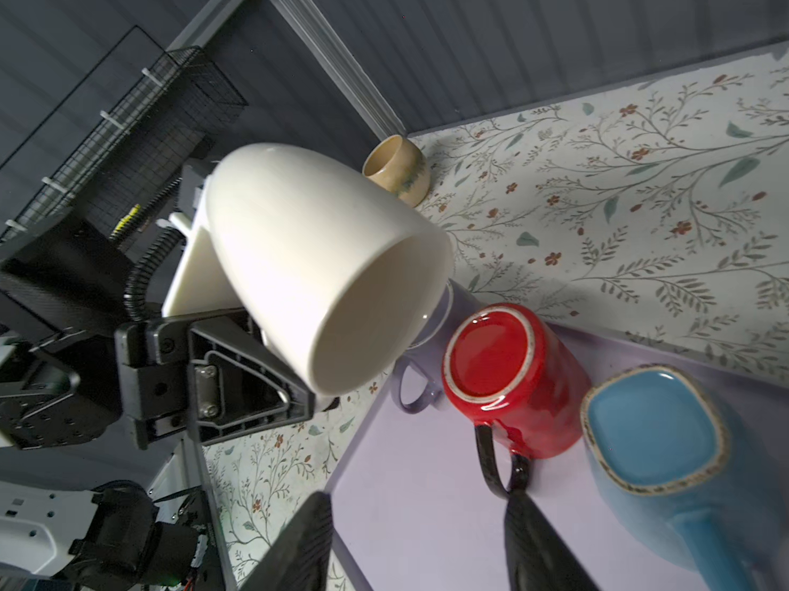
Scanning the image like a line of English text, which would you come to first, the red mug at (x=512, y=375) or the blue mug at (x=662, y=431)? The red mug.
With focus locked on the blue mug at (x=662, y=431), does the red mug at (x=512, y=375) sit behind the focus or in front of the focus? Behind the focus.
Would swinging the camera right bring the blue mug at (x=662, y=431) closer to the middle of the image? Yes.
If a fog effect that thickens with distance were added to this image, which of the blue mug at (x=662, y=431) or the red mug at (x=512, y=375) would stay more clearly visible? The blue mug.
